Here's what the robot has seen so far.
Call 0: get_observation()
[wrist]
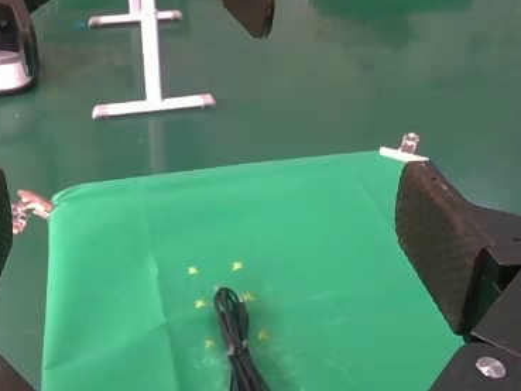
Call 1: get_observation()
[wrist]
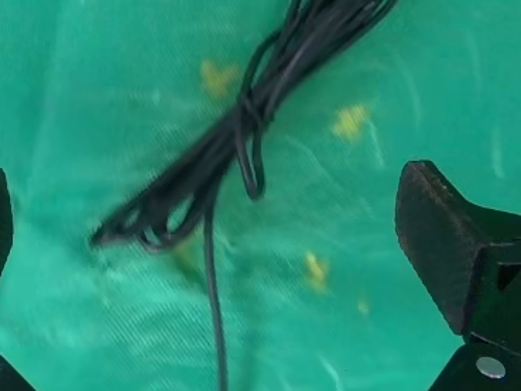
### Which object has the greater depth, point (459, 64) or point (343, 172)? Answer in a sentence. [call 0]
Of point (459, 64) and point (343, 172), the one with the larger depth is point (459, 64).

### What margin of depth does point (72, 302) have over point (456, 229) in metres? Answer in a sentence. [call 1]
Compared with point (456, 229), point (72, 302) is farther from the lens by 0.08 metres.

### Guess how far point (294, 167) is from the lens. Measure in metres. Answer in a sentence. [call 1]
The z-distance from the camera to point (294, 167) is 0.23 metres.

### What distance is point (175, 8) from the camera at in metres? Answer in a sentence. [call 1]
Seen from the camera, point (175, 8) lies at a depth of 0.20 metres.

